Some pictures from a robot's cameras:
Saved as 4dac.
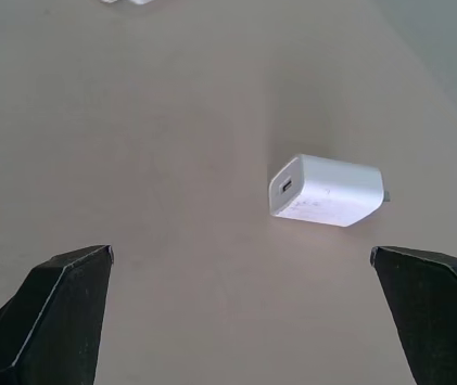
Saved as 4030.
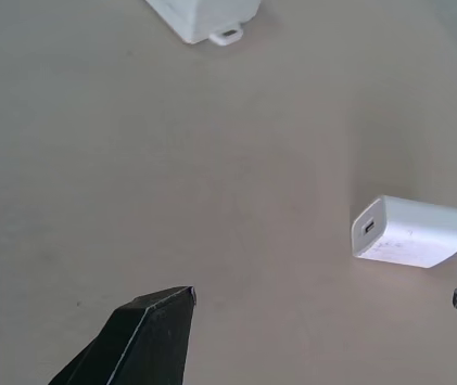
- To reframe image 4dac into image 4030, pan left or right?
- left
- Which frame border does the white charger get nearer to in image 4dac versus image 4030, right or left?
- left
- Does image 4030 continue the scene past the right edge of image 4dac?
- no
